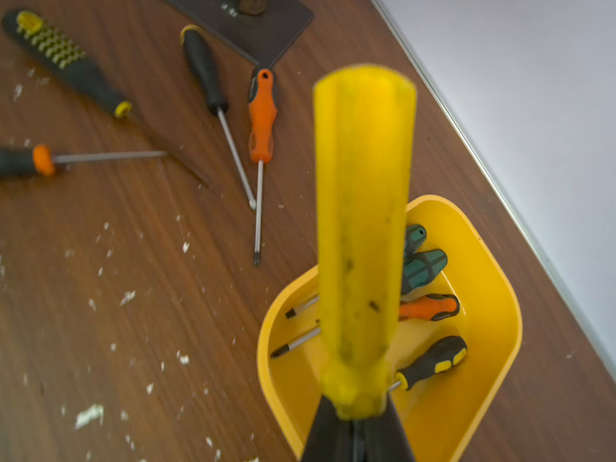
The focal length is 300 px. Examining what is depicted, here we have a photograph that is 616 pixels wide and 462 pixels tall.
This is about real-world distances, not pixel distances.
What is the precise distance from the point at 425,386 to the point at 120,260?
0.294 m

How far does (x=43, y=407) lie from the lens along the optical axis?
0.212 meters

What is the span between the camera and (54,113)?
28.1cm

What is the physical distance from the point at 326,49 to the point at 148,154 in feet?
0.985

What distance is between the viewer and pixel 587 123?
34.2cm

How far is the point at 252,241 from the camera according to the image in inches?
11.68

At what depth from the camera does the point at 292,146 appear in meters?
0.355

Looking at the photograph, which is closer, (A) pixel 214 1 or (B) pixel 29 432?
(B) pixel 29 432

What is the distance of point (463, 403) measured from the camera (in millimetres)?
251

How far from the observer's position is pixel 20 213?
0.809 ft

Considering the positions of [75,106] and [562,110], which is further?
[562,110]

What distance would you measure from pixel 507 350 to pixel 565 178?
0.883 ft

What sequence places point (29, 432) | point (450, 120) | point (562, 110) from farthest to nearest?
point (450, 120), point (562, 110), point (29, 432)

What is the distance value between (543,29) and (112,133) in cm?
50.4

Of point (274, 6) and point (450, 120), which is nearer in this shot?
point (274, 6)

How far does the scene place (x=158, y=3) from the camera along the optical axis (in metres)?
0.363

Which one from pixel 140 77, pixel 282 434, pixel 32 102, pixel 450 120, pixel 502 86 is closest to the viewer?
pixel 282 434

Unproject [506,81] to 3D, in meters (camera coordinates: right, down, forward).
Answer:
(0.288, -0.202, 0.400)

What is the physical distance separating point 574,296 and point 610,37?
0.334 meters

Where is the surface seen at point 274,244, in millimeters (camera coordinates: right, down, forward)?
(-30, 12, 303)

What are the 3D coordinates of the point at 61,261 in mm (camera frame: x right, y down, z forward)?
(-177, 20, 244)

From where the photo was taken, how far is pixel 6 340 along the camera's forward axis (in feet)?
0.716

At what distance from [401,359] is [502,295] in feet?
0.399
